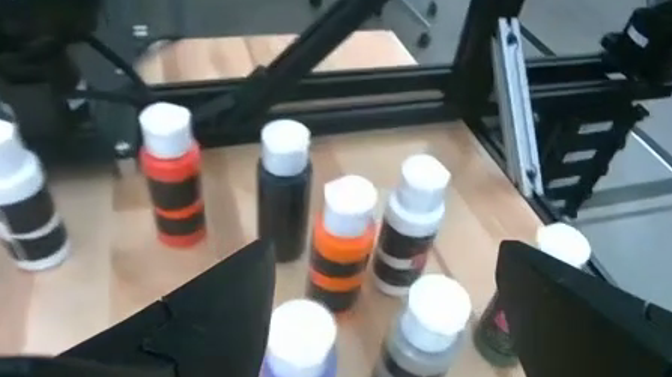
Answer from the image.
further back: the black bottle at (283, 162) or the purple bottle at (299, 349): The black bottle
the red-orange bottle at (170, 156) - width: 3.0 centimeters
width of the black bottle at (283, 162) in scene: 3.0 centimeters
